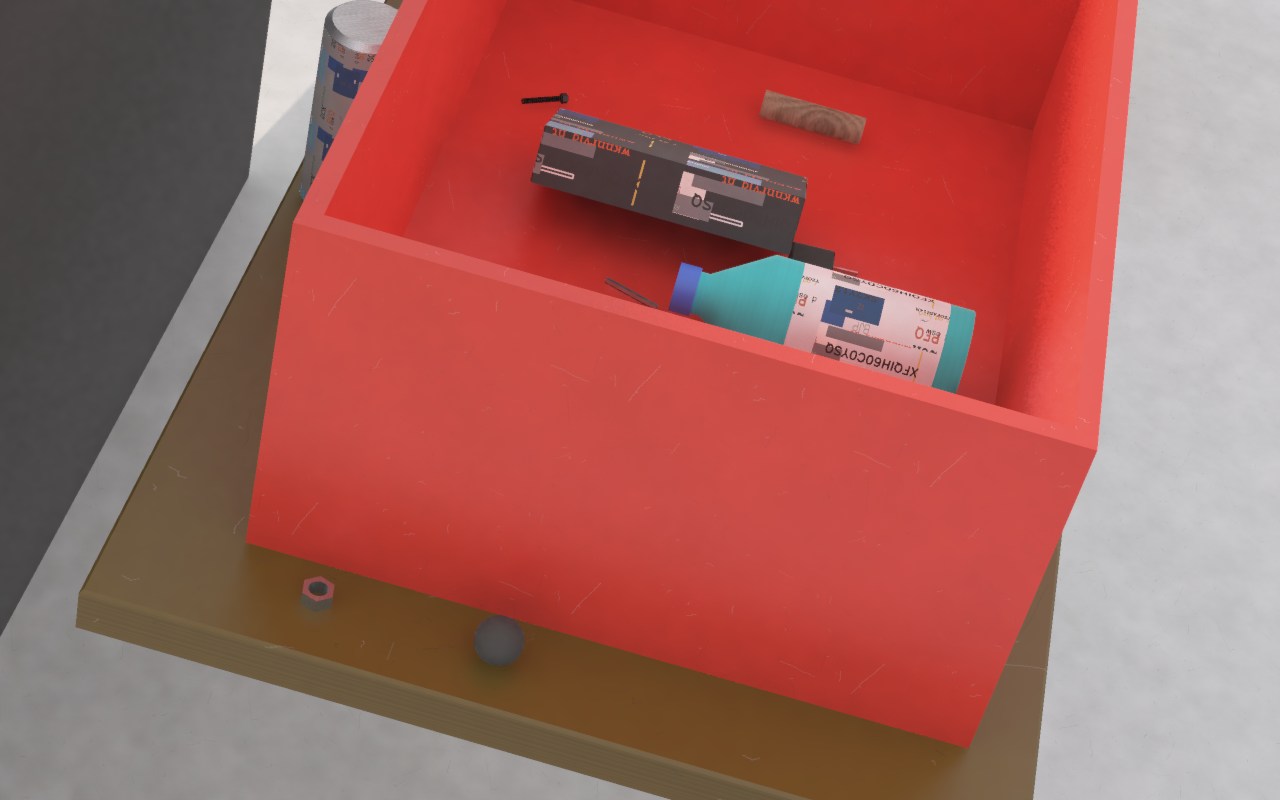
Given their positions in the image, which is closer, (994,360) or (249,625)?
(249,625)

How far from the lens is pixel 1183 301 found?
2.892 meters

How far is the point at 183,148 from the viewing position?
237.8cm

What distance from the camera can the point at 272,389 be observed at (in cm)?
135.5

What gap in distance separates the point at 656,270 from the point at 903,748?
1.272 feet

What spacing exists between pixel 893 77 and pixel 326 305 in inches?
26.13

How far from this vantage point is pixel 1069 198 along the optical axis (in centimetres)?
155.8

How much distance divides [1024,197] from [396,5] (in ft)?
1.463

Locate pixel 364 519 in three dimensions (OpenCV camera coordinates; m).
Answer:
(-0.144, 0.062, 1.400)

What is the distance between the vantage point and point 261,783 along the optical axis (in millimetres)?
2155

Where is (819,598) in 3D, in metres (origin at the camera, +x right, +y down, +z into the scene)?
(0.092, 0.102, 1.374)

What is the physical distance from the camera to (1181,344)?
9.300ft

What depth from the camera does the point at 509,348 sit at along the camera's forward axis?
4.292 ft

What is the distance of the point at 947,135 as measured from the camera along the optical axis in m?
1.841

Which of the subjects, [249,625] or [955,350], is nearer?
[249,625]

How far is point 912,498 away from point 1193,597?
1.292 m

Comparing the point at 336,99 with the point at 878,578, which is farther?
the point at 336,99

